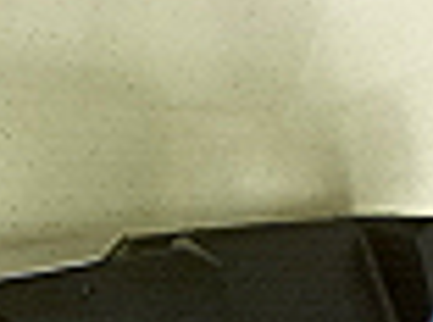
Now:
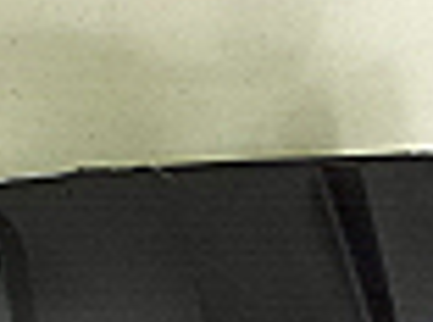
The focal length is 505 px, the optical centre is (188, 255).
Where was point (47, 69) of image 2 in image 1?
[38, 105]
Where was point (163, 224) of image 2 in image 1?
[208, 321]
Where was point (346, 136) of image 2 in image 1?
[356, 177]
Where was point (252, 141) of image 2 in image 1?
[261, 184]
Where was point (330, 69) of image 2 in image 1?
[339, 106]
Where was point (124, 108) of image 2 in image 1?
[125, 149]
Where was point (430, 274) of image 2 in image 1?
out of view
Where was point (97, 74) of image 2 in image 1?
[94, 111]
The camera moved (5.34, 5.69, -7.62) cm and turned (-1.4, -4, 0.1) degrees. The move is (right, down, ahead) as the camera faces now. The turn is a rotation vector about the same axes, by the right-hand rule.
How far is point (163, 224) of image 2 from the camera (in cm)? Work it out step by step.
Match in image 1: (208, 321)
Lens distortion: small
With the camera's turn undone = (208, 321) rotated by (1.4, 4, -0.1) degrees = (243, 309)
Shift in y = 309 - 224 = 85 px
Pixels from centre = 309 - 255 = 54 px
Depth = (focal length * move down - pixels from centre * move ahead) / shift = (505 * 5.69 - 54 * (-7.62)) / 85 = (2873.45 - (-411.48)) / 85 = 3284.93 / 85 = 38.6 cm
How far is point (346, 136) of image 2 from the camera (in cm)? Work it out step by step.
Match in image 1: (356, 177)
Lens distortion: small
With the camera's turn undone = (356, 177) rotated by (1.4, 4, -0.1) degrees = (397, 162)
Shift in x = 397 - 346 = 51 px
Pixels from centre = 397 - 188 = 209 px
Depth = (focal length * move right - pixels from centre * move ahead) / shift = (505 * 5.34 - 209 * (-7.62)) / 51 = (2696.7 - (-1592.58)) / 51 = 4289.28 / 51 = 84.1 cm
